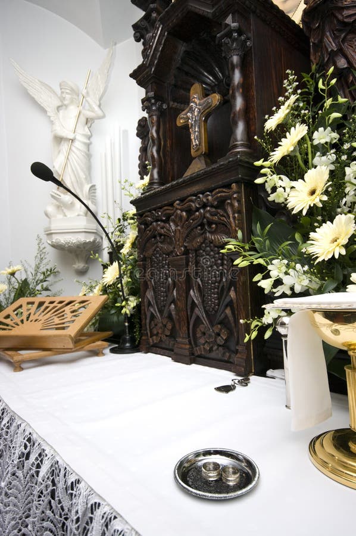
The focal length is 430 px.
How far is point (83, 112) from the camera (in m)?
1.655
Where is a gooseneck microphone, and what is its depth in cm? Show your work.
Position in the image: (50, 178)
Edge pixels: (41, 162), (136, 351)
Size in the image = sqrt((136 - 41)**2 + (351 - 162)**2) = 212 px
Actual size ~ 48.4 cm
Distance from the camera = focal length * actual size / size in the image = 430 * 48.4 / 212 = 98.2 cm
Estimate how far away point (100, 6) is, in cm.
166.8
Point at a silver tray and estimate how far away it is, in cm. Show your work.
Position in the image: (215, 486)
Edge pixels: (174, 473), (259, 475)
Size in the image = sqrt((259 - 174)**2 + (475 - 473)**2) = 85 px
Actual size ~ 9.2 cm
Distance from the camera = focal length * actual size / size in the image = 430 * 9.2 / 85 = 46.5 cm
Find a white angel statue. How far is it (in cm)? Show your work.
Position in the image: (70, 136)
Edge pixels: (69, 82), (72, 215)
Size in the image = sqrt((72 - 69)**2 + (215 - 82)**2) = 133 px
Actual size ~ 51.5 cm
Distance from the camera = focal length * actual size / size in the image = 430 * 51.5 / 133 = 166.5 cm
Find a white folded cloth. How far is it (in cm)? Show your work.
Position in the image: (306, 374)
Edge pixels: (300, 311), (312, 425)
Size in the image = sqrt((312 - 300)**2 + (425 - 311)**2) = 115 px
Actual size ~ 13.7 cm
Distance from the camera = focal length * actual size / size in the image = 430 * 13.7 / 115 = 51.2 cm
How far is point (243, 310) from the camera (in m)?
0.768
